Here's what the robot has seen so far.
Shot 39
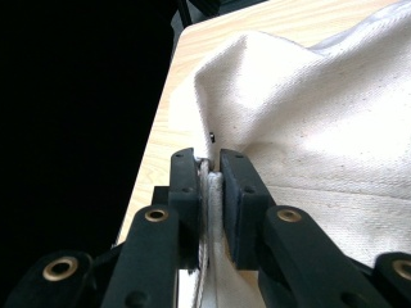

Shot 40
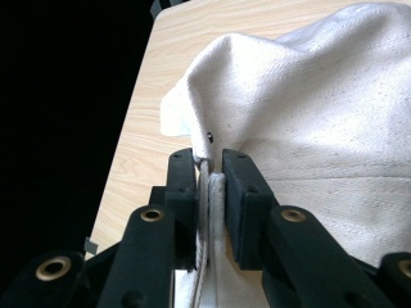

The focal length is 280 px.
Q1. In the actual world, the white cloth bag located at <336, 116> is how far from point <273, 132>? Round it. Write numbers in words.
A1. Four centimetres

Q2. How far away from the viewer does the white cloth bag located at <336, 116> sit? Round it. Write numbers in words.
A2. Seventeen centimetres

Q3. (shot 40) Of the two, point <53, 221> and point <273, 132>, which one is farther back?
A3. Point <53, 221>

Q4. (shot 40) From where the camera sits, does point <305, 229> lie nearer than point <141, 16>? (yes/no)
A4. Yes

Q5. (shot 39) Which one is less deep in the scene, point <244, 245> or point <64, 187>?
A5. Point <244, 245>

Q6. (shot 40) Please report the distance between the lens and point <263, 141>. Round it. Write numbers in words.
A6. Seventeen centimetres

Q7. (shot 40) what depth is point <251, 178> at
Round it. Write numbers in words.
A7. Nine centimetres

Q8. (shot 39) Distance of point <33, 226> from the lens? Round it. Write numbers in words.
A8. Ninety-six centimetres

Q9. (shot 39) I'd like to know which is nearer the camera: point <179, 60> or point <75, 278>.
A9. Point <75, 278>

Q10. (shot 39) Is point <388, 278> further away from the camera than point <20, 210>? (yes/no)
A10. No

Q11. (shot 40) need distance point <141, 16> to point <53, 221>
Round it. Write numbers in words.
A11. One hundred five centimetres

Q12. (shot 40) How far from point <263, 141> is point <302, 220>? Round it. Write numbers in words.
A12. Ten centimetres

